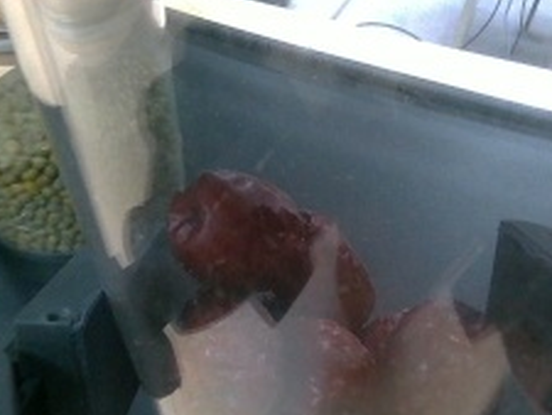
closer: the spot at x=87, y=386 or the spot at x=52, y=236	the spot at x=87, y=386
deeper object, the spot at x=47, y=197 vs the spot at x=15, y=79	the spot at x=47, y=197
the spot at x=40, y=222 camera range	165 millimetres
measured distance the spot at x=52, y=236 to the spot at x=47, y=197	17 millimetres
